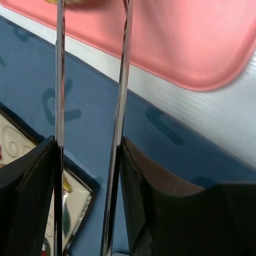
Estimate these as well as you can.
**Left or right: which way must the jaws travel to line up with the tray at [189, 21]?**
right

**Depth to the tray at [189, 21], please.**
approx. 0.191m

